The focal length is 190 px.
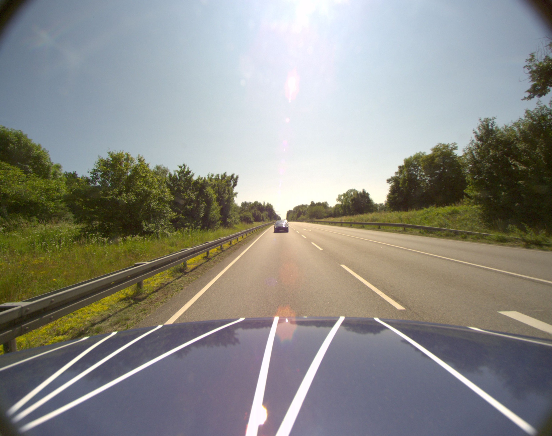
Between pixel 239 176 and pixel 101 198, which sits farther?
pixel 239 176

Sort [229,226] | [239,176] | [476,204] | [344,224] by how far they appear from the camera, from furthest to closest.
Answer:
1. [344,224]
2. [239,176]
3. [229,226]
4. [476,204]

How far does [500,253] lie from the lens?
7.50m

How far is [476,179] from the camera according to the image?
44.2 ft

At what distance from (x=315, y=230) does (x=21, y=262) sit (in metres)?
22.5

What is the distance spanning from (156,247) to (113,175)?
4.48 m

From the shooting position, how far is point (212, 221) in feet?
60.8

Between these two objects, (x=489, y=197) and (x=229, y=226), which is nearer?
(x=489, y=197)

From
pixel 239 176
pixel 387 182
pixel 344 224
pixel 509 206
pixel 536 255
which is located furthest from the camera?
pixel 387 182

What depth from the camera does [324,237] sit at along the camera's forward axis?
1557 cm

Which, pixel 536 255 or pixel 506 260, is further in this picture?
pixel 536 255

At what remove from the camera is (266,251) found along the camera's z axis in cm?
988

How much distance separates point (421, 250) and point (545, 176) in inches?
329

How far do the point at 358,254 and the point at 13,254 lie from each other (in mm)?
12170

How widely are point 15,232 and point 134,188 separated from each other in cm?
670

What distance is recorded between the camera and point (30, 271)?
473 cm

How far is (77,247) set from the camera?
6.74 metres

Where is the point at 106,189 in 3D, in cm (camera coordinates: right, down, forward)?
(-913, -165, 1034)

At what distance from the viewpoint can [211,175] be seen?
2421 cm

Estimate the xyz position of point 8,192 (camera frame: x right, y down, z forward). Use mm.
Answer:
(-15628, -1627, 11286)

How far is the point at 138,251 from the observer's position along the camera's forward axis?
780 cm

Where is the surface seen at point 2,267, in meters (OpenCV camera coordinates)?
(-7.31, 1.26, 5.16)

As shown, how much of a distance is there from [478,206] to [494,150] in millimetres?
3765
